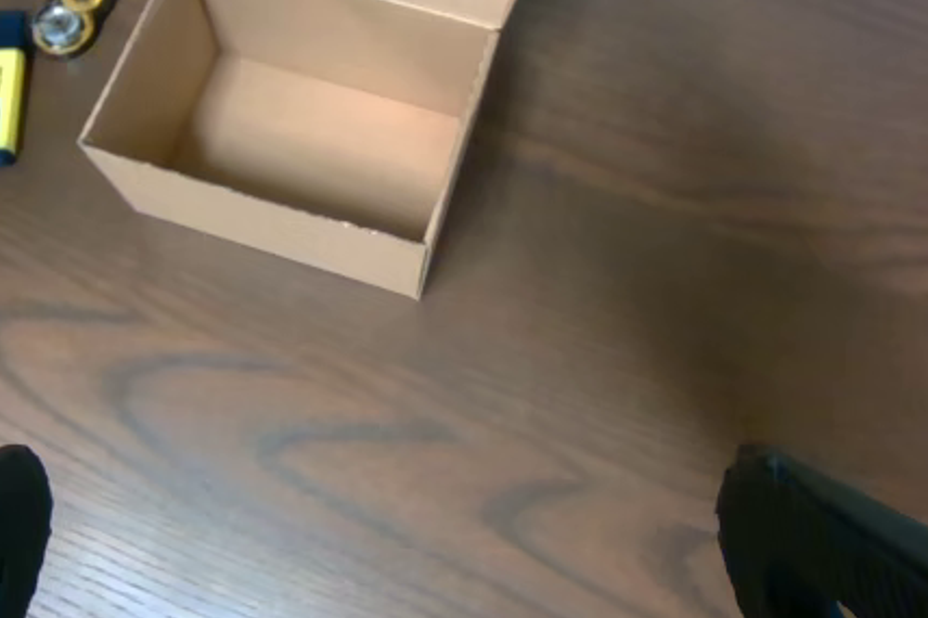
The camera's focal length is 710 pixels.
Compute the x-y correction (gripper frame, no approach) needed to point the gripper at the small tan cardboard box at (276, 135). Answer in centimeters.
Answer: 6.8 centimetres to the left, 6.0 centimetres down.
